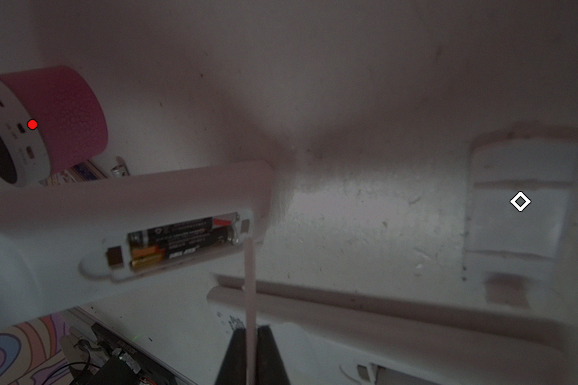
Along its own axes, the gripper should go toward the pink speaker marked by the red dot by 12.1 cm to the left and 5.3 cm up.
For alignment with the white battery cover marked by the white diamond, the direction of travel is right.
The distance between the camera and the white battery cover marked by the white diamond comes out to 8.7 cm.
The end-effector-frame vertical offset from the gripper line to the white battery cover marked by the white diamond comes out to 4.6 cm up.
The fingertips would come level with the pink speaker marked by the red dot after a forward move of 8.8 cm.
